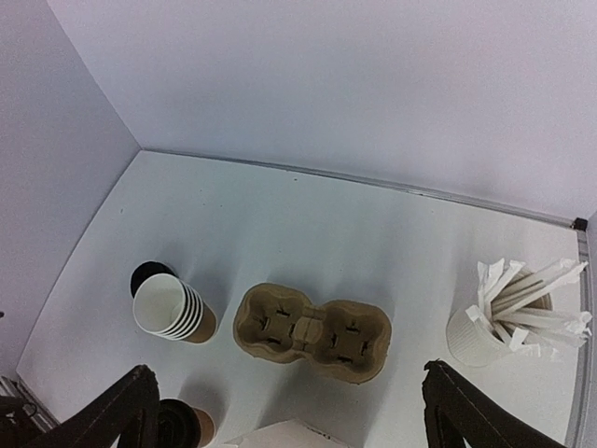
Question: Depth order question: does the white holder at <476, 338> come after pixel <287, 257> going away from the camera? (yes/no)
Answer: No

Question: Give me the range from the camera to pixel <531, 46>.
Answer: 29.1 cm

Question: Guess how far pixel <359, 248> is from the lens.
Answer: 55.4 cm

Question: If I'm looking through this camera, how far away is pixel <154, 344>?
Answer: 52.6 cm

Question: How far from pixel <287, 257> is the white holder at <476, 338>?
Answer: 34.5 cm

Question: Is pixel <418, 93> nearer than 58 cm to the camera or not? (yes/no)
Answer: Yes

